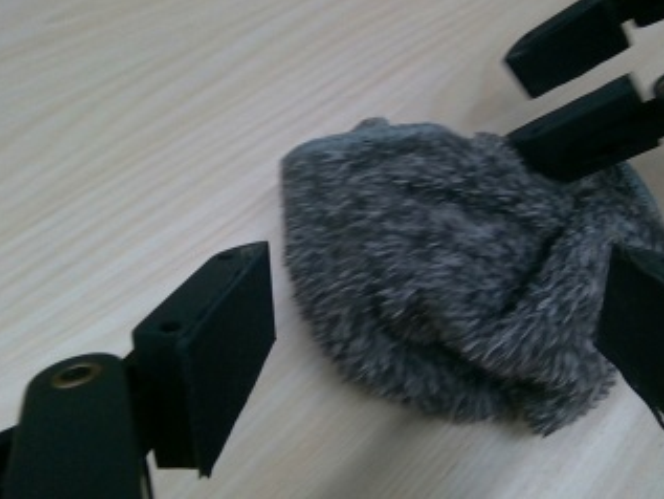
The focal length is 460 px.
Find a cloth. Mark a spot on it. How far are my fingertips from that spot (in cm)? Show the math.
Where the fingertips would meet: at (436, 277), depth ≈ 11.4 cm
Cloth: at (426, 279), depth ≈ 13.4 cm
Ahead = object depth − fingertip depth = 13.4 − 11.4 = 2.0 cm
Right of the fingertips ≈ -0.1 cm
Down from the fingertips ≈ 0.2 cm
Distance = √(ahead² + right² + down²) = √(2.0² + (-0.1)² + 0.2²) = 2.0 cm
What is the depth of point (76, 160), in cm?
19.5
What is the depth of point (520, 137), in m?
0.145
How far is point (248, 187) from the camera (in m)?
0.198
